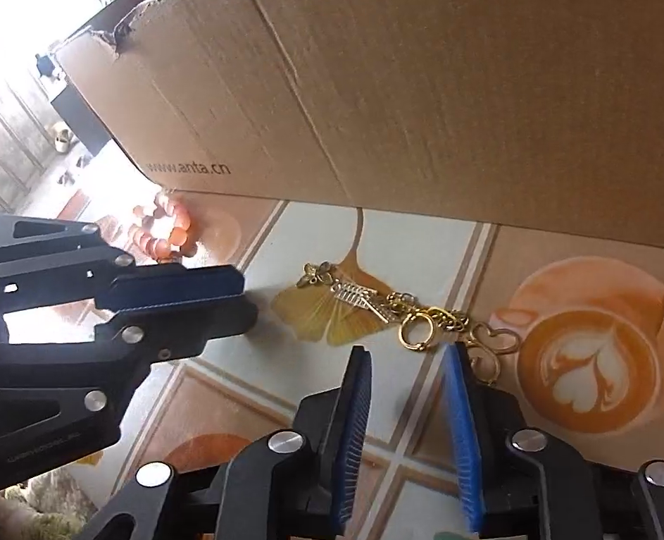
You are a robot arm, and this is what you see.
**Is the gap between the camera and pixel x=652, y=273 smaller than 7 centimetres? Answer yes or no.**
no

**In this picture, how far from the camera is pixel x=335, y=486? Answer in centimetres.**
roughly 7.2 centimetres

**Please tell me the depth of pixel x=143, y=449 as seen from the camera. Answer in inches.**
roughly 6.1 inches

